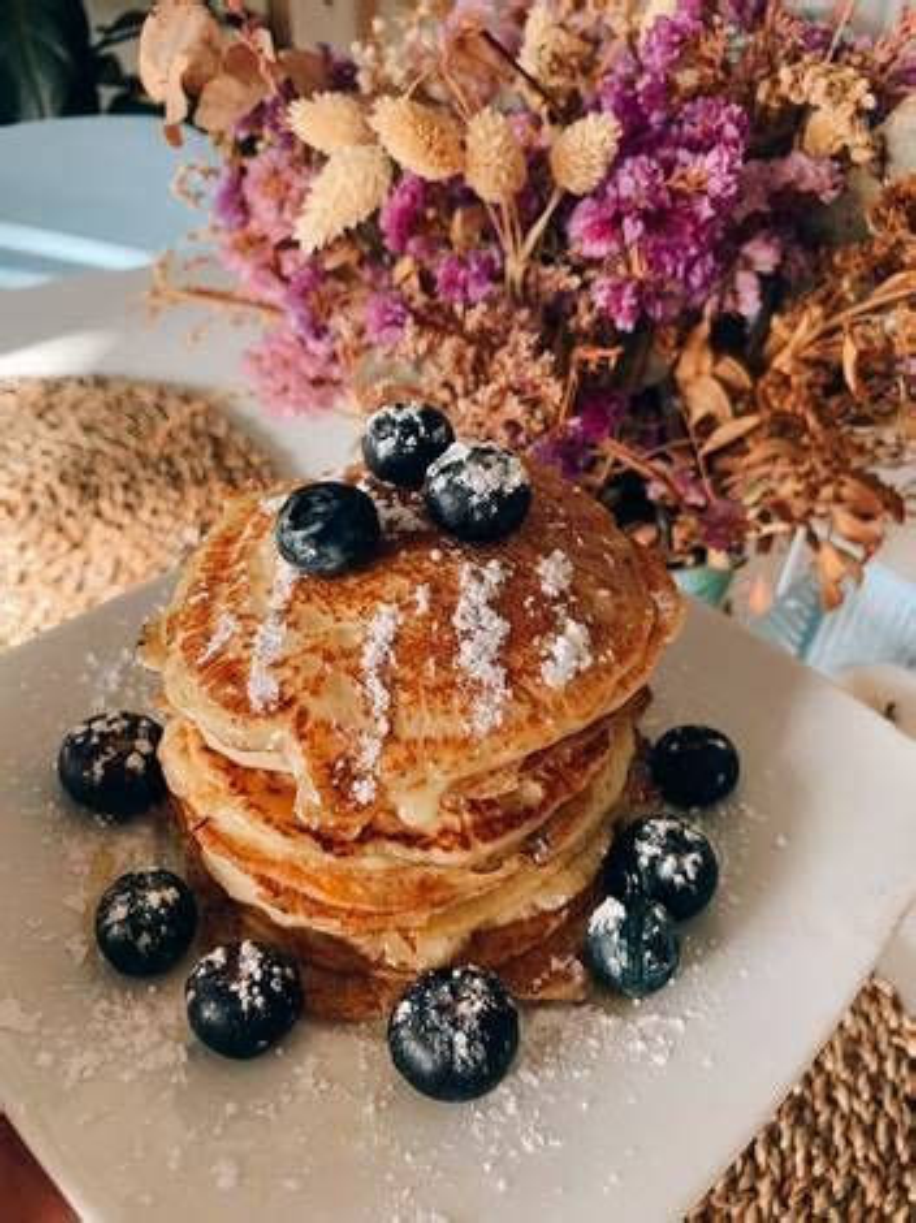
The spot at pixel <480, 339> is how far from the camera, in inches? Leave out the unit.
13.0
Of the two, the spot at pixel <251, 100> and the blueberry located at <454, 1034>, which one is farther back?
spot at pixel <251, 100>
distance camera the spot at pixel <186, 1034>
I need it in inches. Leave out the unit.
11.3
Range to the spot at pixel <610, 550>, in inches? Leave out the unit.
12.1
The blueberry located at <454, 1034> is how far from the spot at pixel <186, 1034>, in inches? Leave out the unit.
1.5
